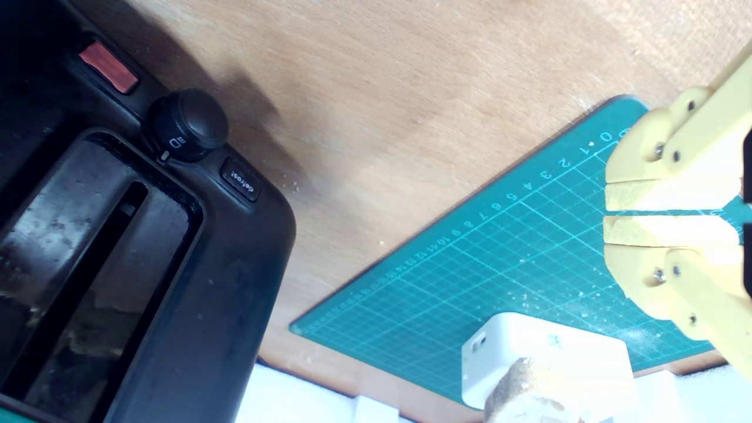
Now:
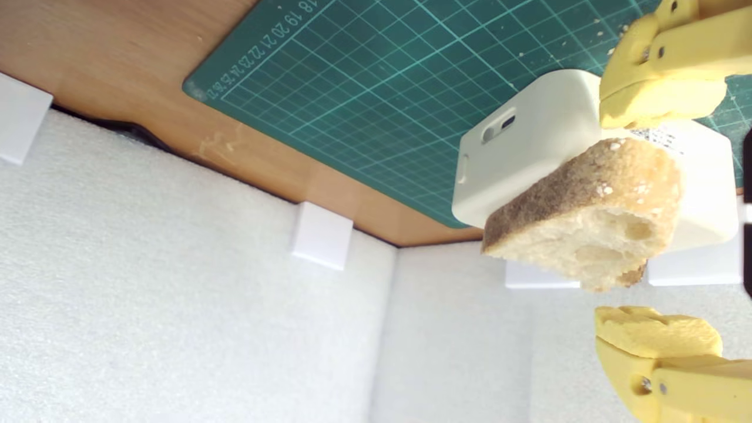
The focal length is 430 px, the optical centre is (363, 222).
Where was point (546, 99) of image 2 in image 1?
[498, 329]
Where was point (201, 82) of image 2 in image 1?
[301, 325]
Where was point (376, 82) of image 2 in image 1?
[404, 320]
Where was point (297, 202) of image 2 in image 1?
[353, 396]
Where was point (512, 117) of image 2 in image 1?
[484, 337]
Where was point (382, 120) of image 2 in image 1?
[410, 339]
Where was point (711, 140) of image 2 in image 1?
[607, 341]
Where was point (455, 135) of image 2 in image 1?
[458, 345]
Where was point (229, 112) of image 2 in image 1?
[314, 339]
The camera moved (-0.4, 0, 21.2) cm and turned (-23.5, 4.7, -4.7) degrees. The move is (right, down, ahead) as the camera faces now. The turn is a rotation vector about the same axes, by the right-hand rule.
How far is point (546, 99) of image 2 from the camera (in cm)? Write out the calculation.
Match in image 1: (498, 329)
Lens distortion: small
With the camera's turn undone = (498, 329) rotated by (23.5, -4.7, 4.7) degrees = (456, 158)
Parallax in x = 456 - 546 = -90 px
Pixels from centre = 456 - 363 = 93 px
Depth = (focal length × move right - pixels from centre × move ahead) / parallax = (430 × (-0.4) - 93 × 21.2) / (-90) = (-172 - 1971.6) / (-90) = -2143.6 / (-90) = 23.8 cm
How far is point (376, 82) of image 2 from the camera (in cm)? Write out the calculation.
Match in image 1: (404, 320)
Lens distortion: small
With the camera's turn undone = (404, 320) rotated by (23.5, -4.7, 4.7) degrees = (367, 143)
Parallax in y = 143 - 82 = 61 px
Pixels from centre = 143 - 222 = -79 px
Depth = (focal length × move down - pixels from centre × move ahead) / parallax = (430 × 0 - (-79) × 21.2) / 61 = (0 - (-1674.8)) / 61 = 1674.8 / 61 = 27.5 cm
